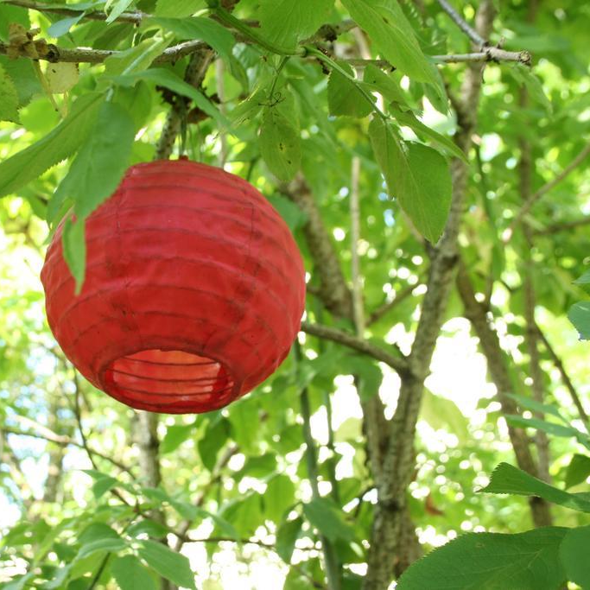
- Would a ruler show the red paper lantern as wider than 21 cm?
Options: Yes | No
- No
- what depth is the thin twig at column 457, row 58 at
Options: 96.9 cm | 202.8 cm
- 96.9 cm
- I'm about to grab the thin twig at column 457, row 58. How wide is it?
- 0.7 cm.
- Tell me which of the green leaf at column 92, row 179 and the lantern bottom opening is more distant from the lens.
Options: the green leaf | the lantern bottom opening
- the lantern bottom opening
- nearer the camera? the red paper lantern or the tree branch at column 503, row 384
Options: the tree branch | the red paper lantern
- the red paper lantern
